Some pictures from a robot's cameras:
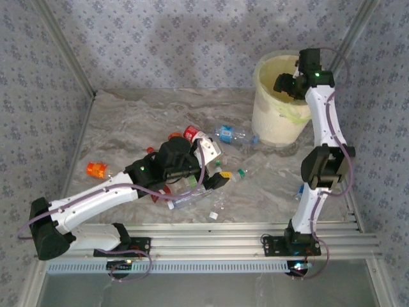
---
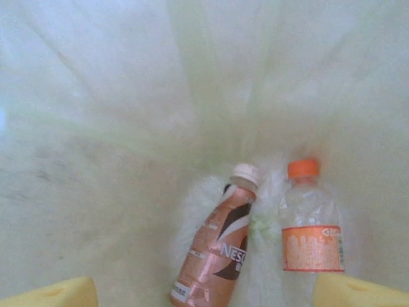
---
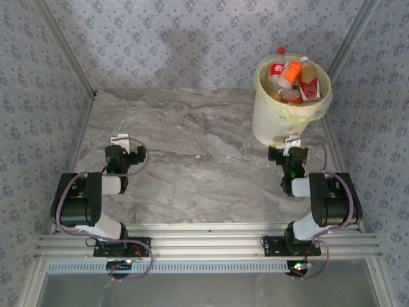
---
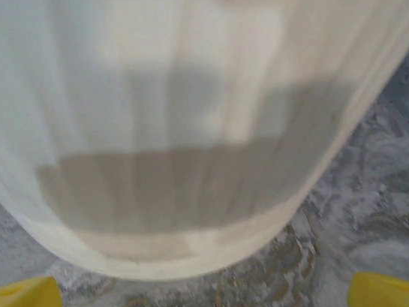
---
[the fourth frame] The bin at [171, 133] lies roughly 5.2 centimetres from the fingertips.
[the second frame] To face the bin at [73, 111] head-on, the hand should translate 7.1 centimetres to the left and 3.7 centimetres up.
